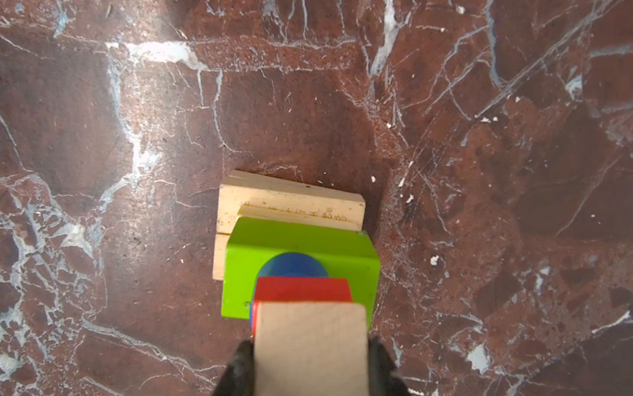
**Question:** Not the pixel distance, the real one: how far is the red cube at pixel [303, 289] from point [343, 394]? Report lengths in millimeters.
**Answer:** 27 millimeters

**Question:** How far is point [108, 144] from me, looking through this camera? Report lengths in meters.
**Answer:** 0.184 meters

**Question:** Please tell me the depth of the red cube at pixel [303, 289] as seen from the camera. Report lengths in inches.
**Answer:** 4.0 inches

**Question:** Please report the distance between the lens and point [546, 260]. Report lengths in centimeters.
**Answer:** 22.1 centimeters

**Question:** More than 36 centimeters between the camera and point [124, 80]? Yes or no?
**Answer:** No

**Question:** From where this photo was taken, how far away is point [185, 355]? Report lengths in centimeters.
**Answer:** 22.7 centimeters

